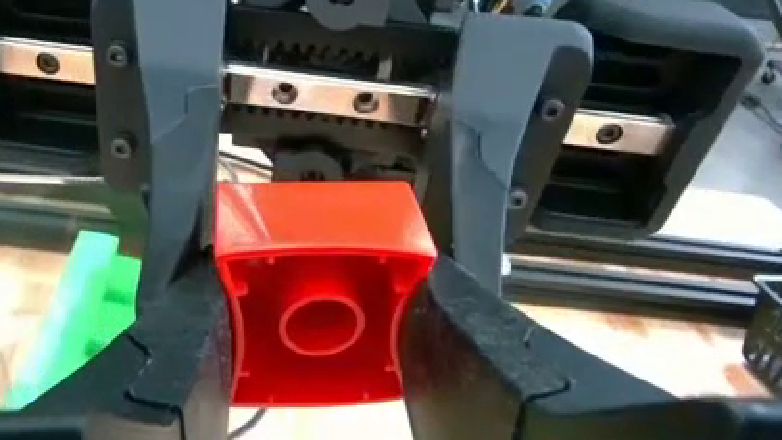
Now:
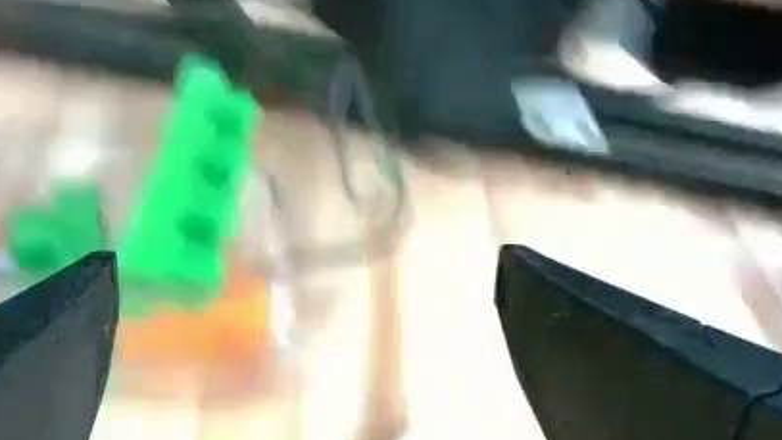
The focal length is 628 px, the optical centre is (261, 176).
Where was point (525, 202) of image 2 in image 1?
hidden
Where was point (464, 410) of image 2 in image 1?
out of view
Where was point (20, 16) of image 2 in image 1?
out of view
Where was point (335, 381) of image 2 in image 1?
out of view
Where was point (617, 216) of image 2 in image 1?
hidden
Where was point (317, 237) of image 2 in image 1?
hidden
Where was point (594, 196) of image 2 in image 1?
hidden
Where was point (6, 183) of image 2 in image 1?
out of view
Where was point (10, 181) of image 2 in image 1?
out of view
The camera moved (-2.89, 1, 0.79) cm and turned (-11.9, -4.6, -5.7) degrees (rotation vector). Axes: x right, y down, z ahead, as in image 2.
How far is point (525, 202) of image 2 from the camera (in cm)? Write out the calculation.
Match in image 1: hidden, so can't triangulate
Estimated depth ~ 36.4 cm
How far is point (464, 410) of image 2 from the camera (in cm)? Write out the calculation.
Match in image 1: out of view, so can't triangulate
Estimated depth ~ 26.2 cm
